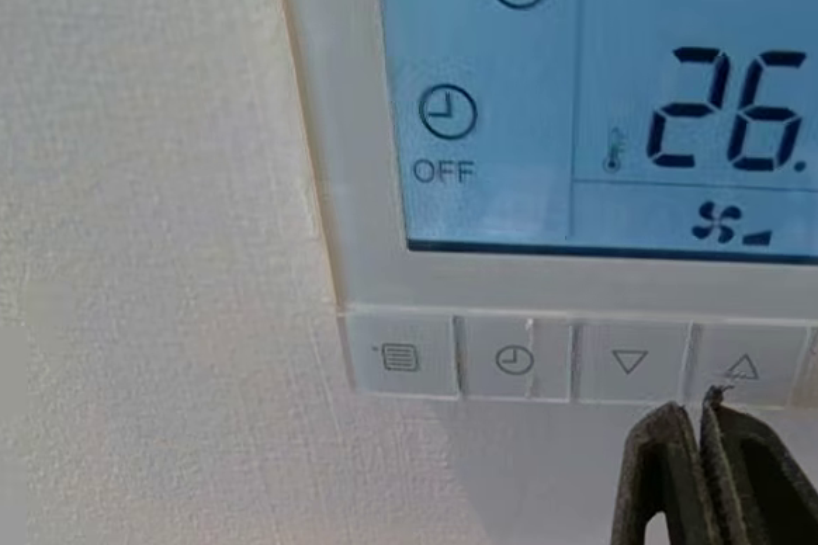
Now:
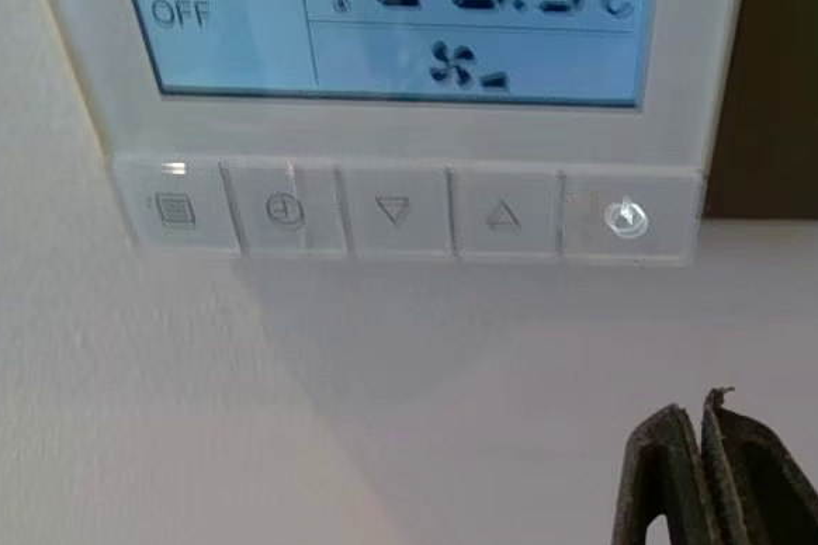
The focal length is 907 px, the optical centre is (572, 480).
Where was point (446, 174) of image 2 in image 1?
[692, 329]
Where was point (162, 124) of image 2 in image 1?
[403, 276]
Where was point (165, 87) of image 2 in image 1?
[412, 242]
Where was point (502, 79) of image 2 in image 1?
[767, 237]
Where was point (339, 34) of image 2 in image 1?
[603, 192]
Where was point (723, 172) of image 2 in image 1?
out of view
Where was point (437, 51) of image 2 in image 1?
[704, 210]
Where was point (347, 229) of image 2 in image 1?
[576, 380]
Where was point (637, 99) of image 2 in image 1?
out of view
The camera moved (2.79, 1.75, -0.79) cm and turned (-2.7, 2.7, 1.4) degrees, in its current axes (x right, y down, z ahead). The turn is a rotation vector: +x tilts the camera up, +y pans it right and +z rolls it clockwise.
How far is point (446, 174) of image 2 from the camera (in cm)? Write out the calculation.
In image 1: (692, 329)
Lens distortion: small
Without the rotation = (692, 329) rotated by (2.7, -2.7, -1.4) degrees = (645, 283)
Parallax in x = 645 - 446 = 199 px
Pixels from centre = 645 - 572 = 73 px
Depth = (focal length · move right - pixels from centre · move ahead) / parallax = (907 · 2.79 - 73 · (-0.79)) / 199 = (2530.53 - (-57.67)) / 199 = 2588.2 / 199 = 13.0 cm
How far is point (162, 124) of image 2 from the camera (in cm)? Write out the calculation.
In image 1: (403, 276)
Lens distortion: small
Without the rotation = (403, 276) rotated by (2.7, -2.7, -1.4) degrees = (350, 233)
Parallax in x = 350 - 162 = 188 px
Pixels from centre = 350 - 572 = -222 px
Depth = (focal length · move right - pixels from centre · move ahead) / parallax = (907 · 2.79 - (-222) · (-0.79)) / 188 = (2530.53 - 175.38) / 188 = 2355.15 / 188 = 12.5 cm
